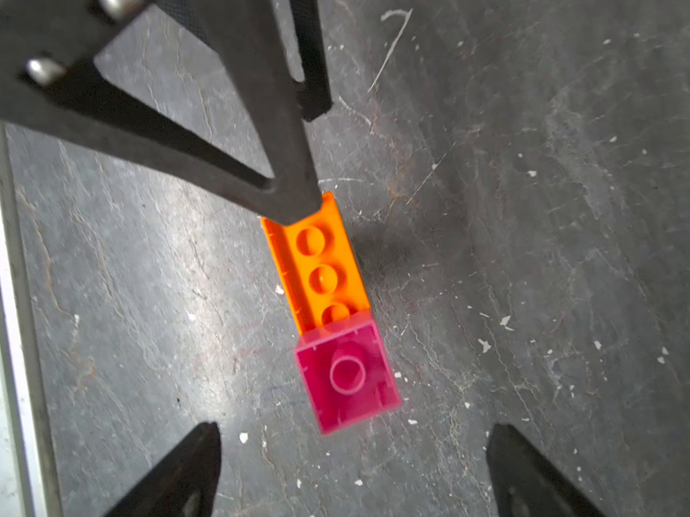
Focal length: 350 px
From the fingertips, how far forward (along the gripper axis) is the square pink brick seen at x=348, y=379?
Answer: ~3.3 cm
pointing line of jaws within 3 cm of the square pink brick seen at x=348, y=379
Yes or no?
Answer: yes
